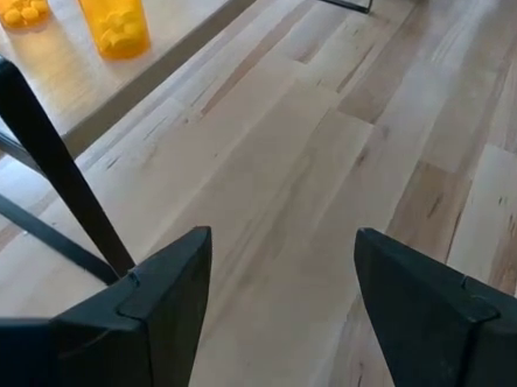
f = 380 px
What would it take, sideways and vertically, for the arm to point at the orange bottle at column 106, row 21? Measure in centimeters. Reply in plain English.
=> You point straight at the orange bottle at column 106, row 21 after moving 6.8 cm to the left and 6.4 cm up.
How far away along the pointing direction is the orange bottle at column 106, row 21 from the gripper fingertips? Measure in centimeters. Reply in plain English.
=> Along the tool axis, the orange bottle at column 106, row 21 sits beyond the tool tip by 6.1 cm.
